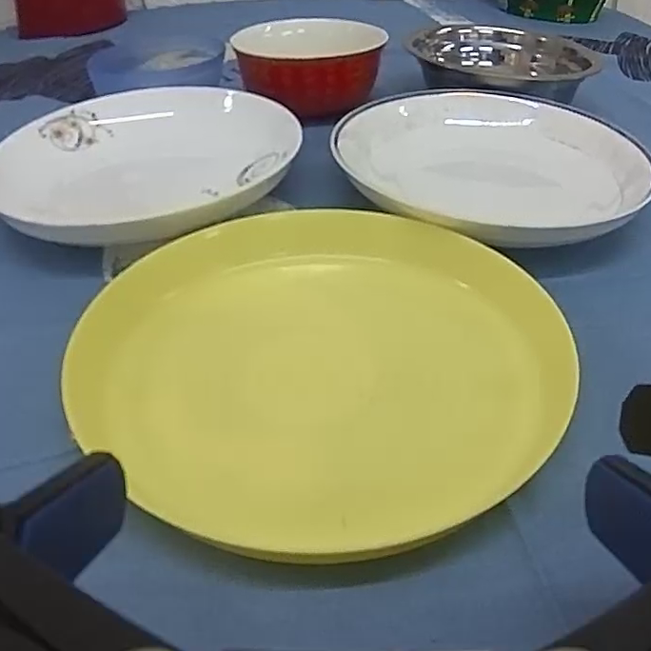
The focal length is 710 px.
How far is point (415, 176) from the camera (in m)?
0.391
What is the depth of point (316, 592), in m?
0.186
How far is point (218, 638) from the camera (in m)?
0.172
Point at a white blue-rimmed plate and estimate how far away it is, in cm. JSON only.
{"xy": [502, 168], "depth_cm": 40.3}
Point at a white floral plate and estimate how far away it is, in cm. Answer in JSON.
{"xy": [142, 164], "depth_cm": 40.2}
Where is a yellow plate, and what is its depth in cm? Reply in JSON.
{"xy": [305, 384], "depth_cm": 25.5}
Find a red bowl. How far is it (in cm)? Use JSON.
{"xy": [317, 66], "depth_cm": 42.6}
